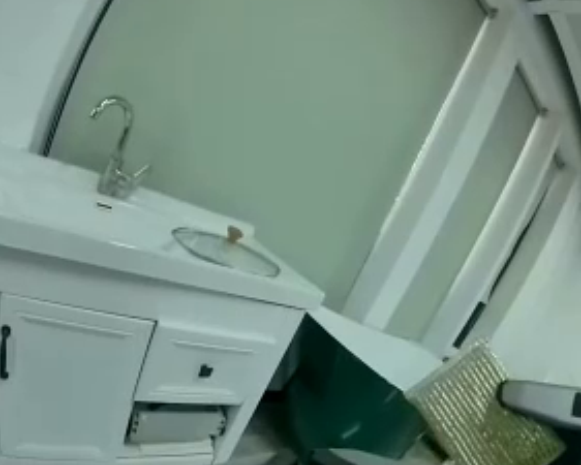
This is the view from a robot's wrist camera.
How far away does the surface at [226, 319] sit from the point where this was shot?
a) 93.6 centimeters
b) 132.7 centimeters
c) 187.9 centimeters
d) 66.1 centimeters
d
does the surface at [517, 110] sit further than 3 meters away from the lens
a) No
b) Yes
a
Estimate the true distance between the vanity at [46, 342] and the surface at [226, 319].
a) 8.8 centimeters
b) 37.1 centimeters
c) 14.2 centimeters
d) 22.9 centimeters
b
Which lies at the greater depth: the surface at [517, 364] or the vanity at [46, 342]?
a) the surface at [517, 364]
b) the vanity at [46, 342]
a
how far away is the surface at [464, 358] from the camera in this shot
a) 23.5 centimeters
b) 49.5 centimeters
a
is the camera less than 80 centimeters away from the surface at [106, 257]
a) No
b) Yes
b
